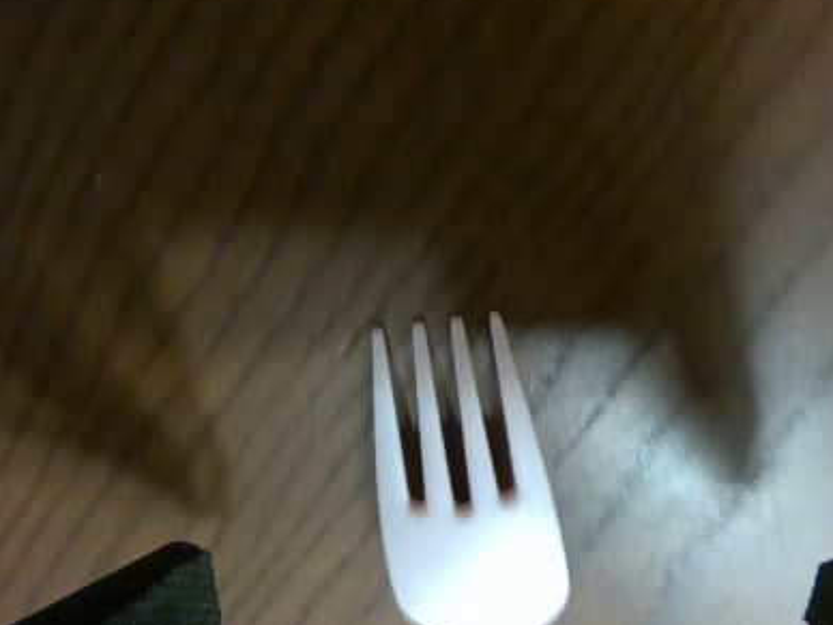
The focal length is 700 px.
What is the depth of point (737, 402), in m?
0.098
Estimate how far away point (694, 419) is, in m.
0.099
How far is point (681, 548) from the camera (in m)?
0.110
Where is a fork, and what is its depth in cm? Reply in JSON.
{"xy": [473, 555], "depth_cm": 10.3}
